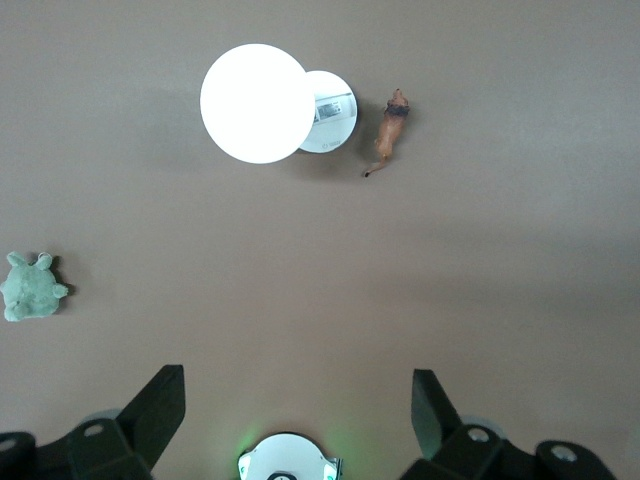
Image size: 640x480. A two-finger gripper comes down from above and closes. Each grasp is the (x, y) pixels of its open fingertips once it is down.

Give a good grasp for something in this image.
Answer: [[374, 121], [407, 130]]

